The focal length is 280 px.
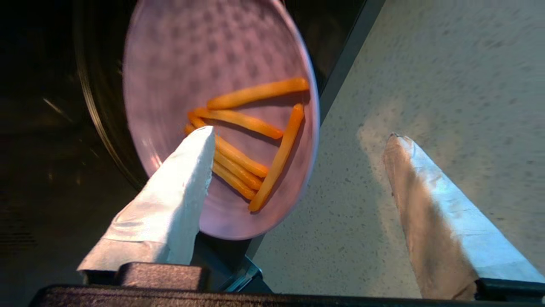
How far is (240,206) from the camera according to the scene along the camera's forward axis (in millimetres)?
213

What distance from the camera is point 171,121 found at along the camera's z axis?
0.241 m

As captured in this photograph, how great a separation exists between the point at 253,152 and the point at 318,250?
0.134m

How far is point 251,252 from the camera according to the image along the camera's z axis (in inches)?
12.63

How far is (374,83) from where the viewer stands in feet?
0.678

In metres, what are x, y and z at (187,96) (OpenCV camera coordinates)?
(-0.072, -0.048, 0.229)

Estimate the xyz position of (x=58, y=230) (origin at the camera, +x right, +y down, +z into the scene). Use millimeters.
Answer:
(-233, 83, 294)

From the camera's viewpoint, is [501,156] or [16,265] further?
[16,265]

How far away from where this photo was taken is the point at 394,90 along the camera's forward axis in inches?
7.88

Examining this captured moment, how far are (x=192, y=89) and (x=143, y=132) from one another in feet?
0.204

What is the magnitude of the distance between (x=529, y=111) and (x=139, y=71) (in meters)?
0.278

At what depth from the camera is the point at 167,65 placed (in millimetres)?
225

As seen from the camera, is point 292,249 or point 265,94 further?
point 292,249

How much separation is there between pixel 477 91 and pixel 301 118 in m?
0.117

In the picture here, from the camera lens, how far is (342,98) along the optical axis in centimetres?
22.4

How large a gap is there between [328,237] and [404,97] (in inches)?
5.63

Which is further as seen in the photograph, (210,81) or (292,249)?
(292,249)

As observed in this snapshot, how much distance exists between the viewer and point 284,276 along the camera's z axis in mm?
306

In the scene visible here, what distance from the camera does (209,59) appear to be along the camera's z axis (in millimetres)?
209

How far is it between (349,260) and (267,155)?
138 mm

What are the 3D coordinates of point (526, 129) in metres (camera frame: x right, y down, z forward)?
(0.156, -0.015, 0.167)
